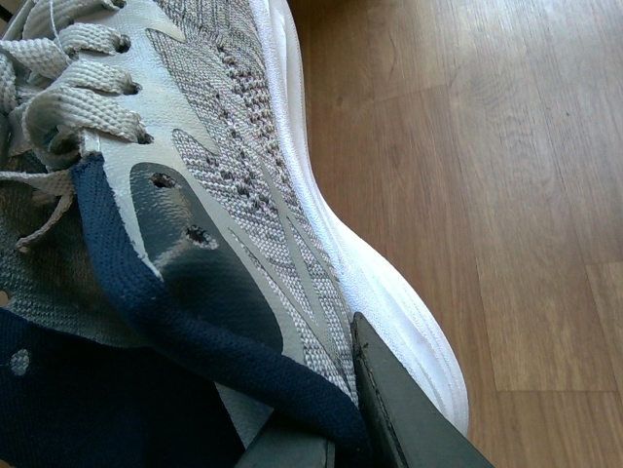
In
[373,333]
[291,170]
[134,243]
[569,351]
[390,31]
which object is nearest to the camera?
[134,243]

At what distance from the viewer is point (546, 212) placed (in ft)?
1.48

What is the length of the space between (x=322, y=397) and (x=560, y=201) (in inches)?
19.17

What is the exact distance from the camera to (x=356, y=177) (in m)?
0.56

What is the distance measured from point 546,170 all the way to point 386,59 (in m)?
0.30

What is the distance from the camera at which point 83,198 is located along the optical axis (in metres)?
0.07

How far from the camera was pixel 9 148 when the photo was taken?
3.53 inches

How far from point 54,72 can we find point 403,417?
108 millimetres

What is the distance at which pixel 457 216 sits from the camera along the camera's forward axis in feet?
1.60

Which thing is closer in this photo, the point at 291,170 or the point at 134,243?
the point at 134,243

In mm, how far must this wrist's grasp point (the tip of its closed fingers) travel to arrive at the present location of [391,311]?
31

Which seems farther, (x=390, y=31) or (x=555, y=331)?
(x=390, y=31)

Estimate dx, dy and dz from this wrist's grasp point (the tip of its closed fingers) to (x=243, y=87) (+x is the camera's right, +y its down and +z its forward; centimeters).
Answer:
(-2.8, -6.7, 1.4)

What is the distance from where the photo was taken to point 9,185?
8.7 cm

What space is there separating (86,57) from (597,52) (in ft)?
2.00

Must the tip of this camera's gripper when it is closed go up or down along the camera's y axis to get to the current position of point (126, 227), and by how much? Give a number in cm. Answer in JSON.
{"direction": "up", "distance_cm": 2.4}

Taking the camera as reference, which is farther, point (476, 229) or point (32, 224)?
point (476, 229)

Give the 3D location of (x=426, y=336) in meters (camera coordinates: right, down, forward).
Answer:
(0.037, 0.032, 0.124)

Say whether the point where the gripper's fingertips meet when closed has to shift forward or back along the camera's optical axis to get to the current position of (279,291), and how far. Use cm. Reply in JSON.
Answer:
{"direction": "back", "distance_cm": 2.4}

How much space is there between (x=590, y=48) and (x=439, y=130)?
0.688 ft

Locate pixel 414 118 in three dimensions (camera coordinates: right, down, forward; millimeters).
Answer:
(149, -174, 561)

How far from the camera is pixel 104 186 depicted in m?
0.07

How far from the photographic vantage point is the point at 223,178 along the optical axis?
0.08 m

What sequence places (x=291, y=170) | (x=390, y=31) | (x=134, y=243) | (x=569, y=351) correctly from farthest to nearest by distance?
(x=390, y=31)
(x=569, y=351)
(x=291, y=170)
(x=134, y=243)

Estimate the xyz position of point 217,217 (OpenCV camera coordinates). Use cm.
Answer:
(-1.8, -0.4, 7.4)

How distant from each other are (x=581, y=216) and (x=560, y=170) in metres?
0.06

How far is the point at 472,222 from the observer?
0.48 meters
